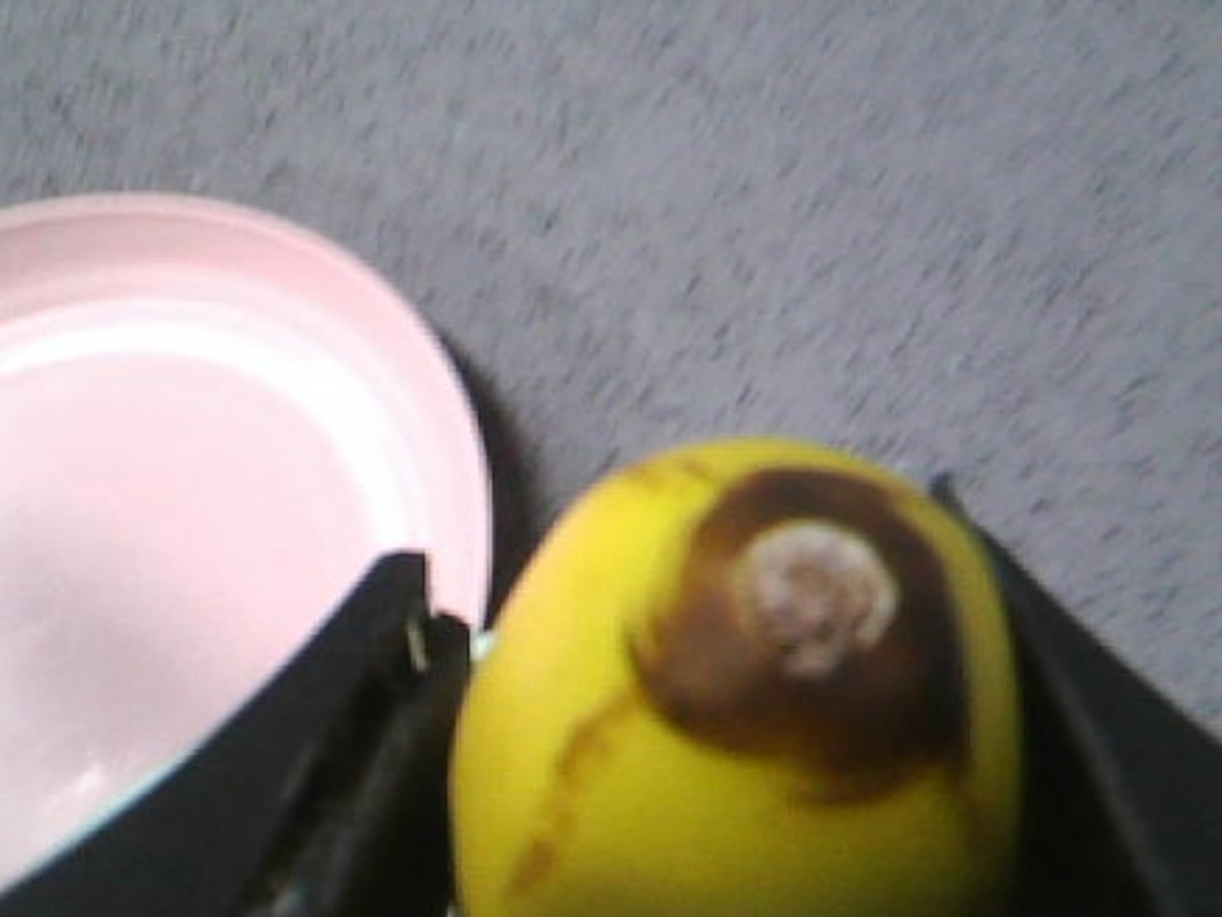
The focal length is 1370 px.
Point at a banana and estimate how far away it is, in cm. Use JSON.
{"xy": [739, 742], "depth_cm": 7.3}
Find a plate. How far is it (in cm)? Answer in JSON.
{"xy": [104, 440], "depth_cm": 32.3}
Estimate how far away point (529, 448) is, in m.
0.318
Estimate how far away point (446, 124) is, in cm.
37.9
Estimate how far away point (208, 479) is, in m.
0.315
